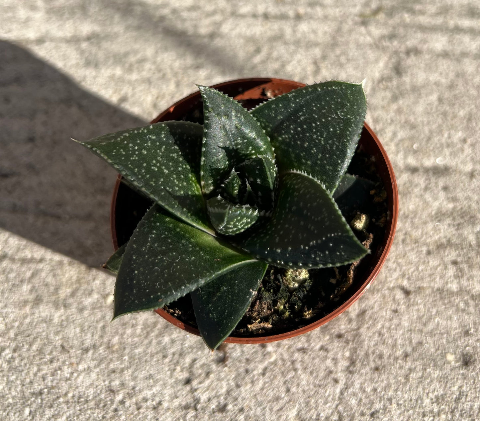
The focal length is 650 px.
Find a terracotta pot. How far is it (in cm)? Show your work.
Position in the image: (252, 99)
Opposite edges: (153, 121), (389, 250)
Apparent span = √((389 - 153)² + (250 - 121)²) = 269 px
Actual span ≈ 8.6 cm
Depth = focal length · actual span / apparent span = 650 · 8.6 / 269 = 20.8 cm
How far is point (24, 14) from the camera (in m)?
0.267
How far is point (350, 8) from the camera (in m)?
0.267
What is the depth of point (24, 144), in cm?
25.2
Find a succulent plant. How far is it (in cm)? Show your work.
Position in the image: (236, 201)
Opposite edges: (114, 301), (365, 102)
Apparent span = √((365 - 114)² + (301 - 102)²) = 320 px
Actual span ≈ 8.6 cm
Depth = focal length · actual span / apparent span = 650 · 8.6 / 320 = 17.5 cm
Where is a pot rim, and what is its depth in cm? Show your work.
Position in the image: (357, 293)
Opposite edges: (117, 176), (386, 257)
Apparent span = √((386 - 117)² + (257 - 176)²) = 281 px
Actual span ≈ 8.6 cm
Depth = focal length · actual span / apparent span = 650 · 8.6 / 281 = 19.9 cm
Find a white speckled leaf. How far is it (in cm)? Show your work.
Position in the image: (168, 262)
Opposite edges: (115, 284), (223, 241)
Apparent span = √((223 - 115)² + (284 - 241)²) = 116 px
Actual span ≈ 3.0 cm
Depth = focal length · actual span / apparent span = 650 · 3.0 / 116 = 16.8 cm
